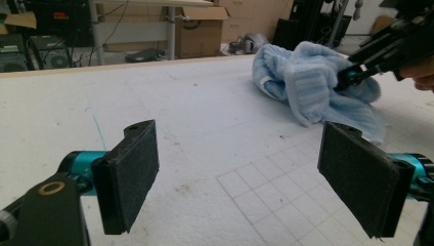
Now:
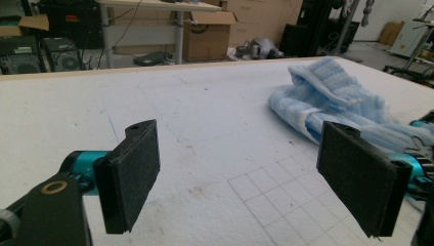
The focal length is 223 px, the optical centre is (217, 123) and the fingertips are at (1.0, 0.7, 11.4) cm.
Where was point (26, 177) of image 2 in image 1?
[2, 180]
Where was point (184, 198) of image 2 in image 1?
[171, 197]
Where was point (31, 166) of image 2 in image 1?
[8, 168]
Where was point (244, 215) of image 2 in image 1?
[232, 213]
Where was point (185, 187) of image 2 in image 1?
[172, 185]
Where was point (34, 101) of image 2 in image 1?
[14, 101]
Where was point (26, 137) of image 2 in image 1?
[3, 138]
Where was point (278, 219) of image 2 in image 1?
[268, 216]
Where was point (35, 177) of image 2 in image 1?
[12, 180]
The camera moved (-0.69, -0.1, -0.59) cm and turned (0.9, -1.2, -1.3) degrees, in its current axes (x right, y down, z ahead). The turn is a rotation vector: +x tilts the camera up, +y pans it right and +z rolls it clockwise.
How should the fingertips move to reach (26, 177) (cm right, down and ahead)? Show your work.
Match in image 1: (2, 180)
Lens distortion: small
Without the rotation = (2, 180) rotated by (-0.9, 1.2, 1.3) degrees = (9, 178)
Shift in x = 9 − 26 = -17 px
Pixels from centre = 9 − 217 = -208 px
Depth = (focal length × move right − pixels from centre × move ahead) / shift = (223 × (-0.69) − (-208) × (-0.59)) / (-17) = (-153.87 − 122.72) / (-17) = -276.59 / (-17) = 16.3 cm
Right of the camera = (x − centre x) × depth / focal length = (26 − 217) × 16.3 / 223 = -14.0 cm
Down from the camera = (y − centre y) × depth / focal length = (177 − 123) × 16.3 / 223 = 3.9 cm
From the fingertips = (right, down, depth) − fingertips = (-14.0, 3.9, 16.3) − (1.0, 0.7, 11.4) = (-15.0, 3.2, 4.9) cm
Between the fingers? no
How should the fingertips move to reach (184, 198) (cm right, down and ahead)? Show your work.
Match in image 1: (171, 197)
Lens distortion: small
Without the rotation = (171, 197) rotated by (-0.9, 1.2, 1.3) degrees = (174, 200)
Shift in x = 174 − 184 = -10 px
Pixels from centre = 174 − 217 = -43 px
Depth = (focal length × move right − pixels from centre × move ahead) / shift = (223 × (-0.69) − (-43) × (-0.59)) / (-10) = (-153.87 − 25.37) / (-10) = -179.24 / (-10) = 17.9 cm
Right of the camera = (x − centre x) × depth / focal length = (184 − 217) × 17.9 / 223 = -2.6 cm
Down from the camera = (y − centre y) × depth / focal length = (198 − 123) × 17.9 / 223 = 6.0 cm
From the fingertips = (right, down, depth) − fingertips = (-2.6, 6.0, 17.9) − (1.0, 0.7, 11.4) = (-3.6, 5.3, 6.5) cm
Between the fingers? no
